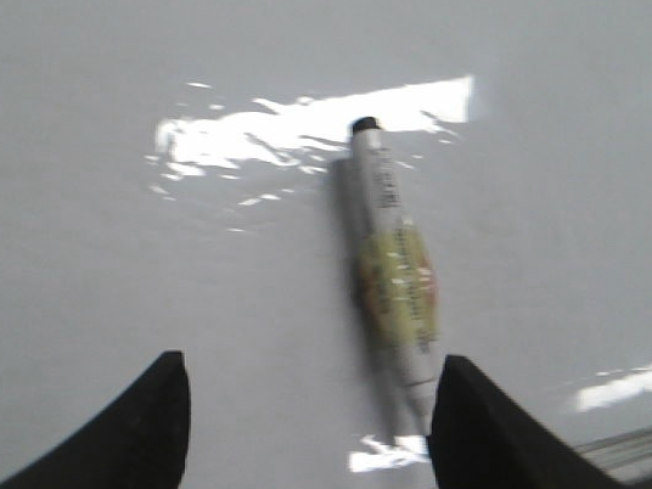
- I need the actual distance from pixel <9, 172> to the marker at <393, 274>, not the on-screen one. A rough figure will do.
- About 15 cm.
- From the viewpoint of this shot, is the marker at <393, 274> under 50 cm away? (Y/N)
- Y.
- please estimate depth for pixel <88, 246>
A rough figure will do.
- About 22 cm.
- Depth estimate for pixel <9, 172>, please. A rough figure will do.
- About 22 cm.
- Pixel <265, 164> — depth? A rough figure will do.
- About 25 cm.
